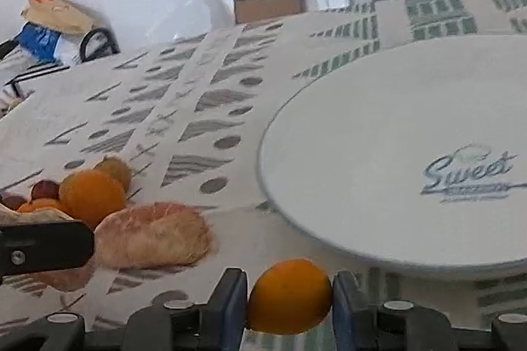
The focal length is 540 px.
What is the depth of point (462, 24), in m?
0.431
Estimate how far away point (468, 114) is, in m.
0.302
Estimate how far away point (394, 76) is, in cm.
32.7
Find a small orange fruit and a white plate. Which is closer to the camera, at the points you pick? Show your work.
Small orange fruit: at (292, 296), depth ≈ 13.4 cm
White plate: at (455, 157), depth ≈ 27.8 cm
Depths: 13.4 < 27.8
Closer to the camera: small orange fruit
